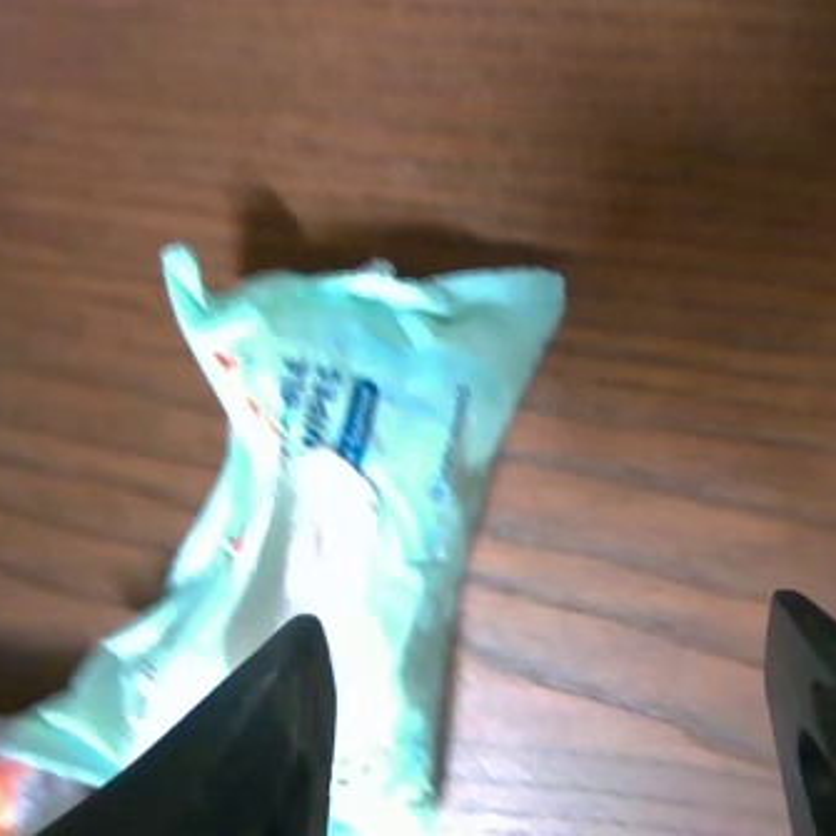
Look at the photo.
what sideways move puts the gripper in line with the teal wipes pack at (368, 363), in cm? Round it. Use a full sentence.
I need to move sideways to line up with the teal wipes pack at (368, 363), and the move is 3 centimetres to the left.

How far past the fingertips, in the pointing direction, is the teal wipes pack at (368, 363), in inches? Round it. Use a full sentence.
Measured along the approach axis, the fingertips are short of the teal wipes pack at (368, 363) by 3 inches.

